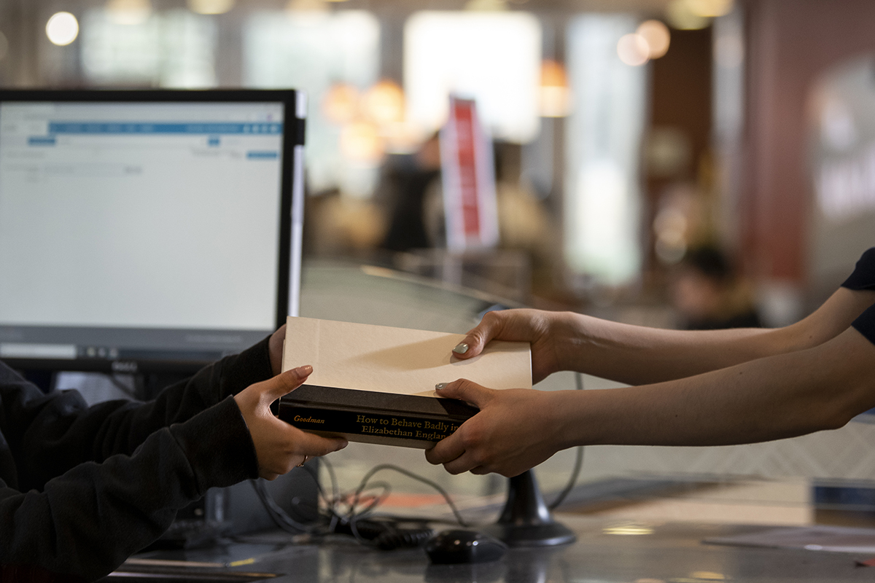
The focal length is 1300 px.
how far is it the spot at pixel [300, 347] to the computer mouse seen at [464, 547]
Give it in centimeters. 29.0 cm
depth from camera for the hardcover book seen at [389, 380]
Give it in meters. 1.246 m
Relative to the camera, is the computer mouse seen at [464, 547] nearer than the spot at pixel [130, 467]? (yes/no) No
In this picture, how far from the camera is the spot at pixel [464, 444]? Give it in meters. 1.233 m
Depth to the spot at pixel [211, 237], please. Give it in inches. 59.7 in
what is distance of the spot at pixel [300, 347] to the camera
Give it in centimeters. 124.6 cm
